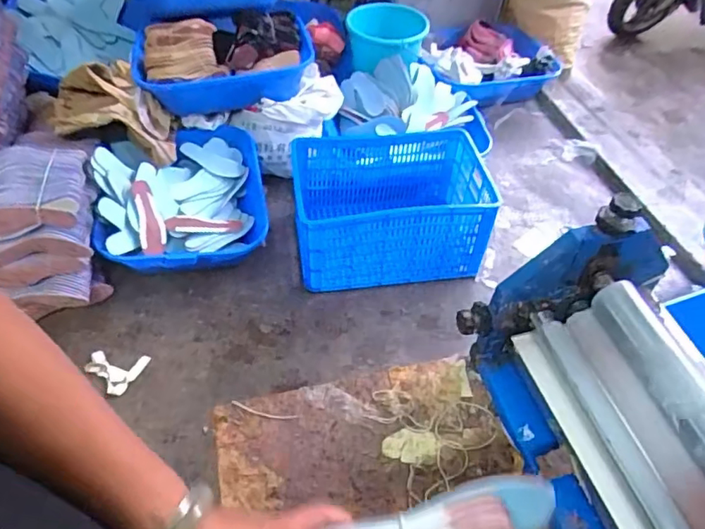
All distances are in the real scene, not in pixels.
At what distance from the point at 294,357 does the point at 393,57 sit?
125.7 centimetres

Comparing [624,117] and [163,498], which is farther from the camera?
[624,117]

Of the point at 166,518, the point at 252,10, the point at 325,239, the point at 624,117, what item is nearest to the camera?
the point at 166,518

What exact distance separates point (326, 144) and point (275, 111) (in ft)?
0.795

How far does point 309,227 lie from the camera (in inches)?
58.42

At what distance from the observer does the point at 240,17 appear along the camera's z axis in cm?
203.4

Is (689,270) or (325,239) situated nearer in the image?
(325,239)

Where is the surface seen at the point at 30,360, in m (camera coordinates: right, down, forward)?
(-0.201, 0.060, 0.339)

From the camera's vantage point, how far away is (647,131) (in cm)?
237.8

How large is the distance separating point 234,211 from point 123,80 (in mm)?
535

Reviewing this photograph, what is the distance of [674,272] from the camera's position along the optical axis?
1.866 meters

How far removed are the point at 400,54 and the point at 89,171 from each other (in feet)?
4.098

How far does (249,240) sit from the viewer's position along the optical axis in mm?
1712

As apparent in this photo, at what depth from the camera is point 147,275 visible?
1650 mm

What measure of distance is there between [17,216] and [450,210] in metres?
1.173

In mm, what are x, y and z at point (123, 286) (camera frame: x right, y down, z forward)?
(-701, 66, 1662)

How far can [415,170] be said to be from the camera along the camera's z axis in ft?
6.268

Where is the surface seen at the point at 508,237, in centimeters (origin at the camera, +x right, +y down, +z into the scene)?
(58.0, -10.1, 201.5)

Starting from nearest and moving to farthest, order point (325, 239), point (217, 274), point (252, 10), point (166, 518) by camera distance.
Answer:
point (166, 518) < point (325, 239) < point (217, 274) < point (252, 10)

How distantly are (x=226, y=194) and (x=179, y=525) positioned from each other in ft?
5.067

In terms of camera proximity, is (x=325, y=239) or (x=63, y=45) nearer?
(x=325, y=239)

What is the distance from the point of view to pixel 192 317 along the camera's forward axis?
161.5cm

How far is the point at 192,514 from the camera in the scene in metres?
0.364
